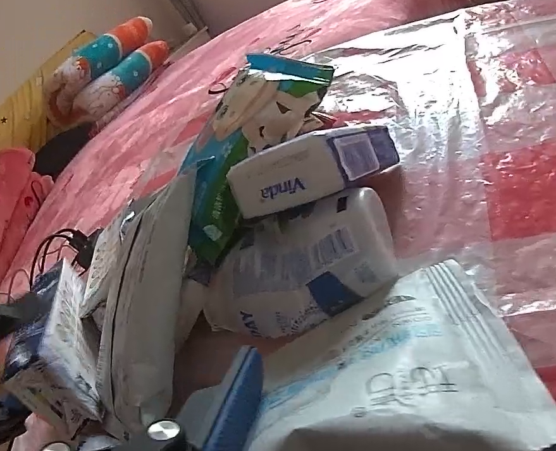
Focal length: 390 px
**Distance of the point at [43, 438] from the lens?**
23.1cm

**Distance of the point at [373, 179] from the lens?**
20.4cm

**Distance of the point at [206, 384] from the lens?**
16.5cm

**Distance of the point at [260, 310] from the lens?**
15.5cm

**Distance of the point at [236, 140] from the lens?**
17.6cm

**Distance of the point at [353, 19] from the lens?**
76.0cm

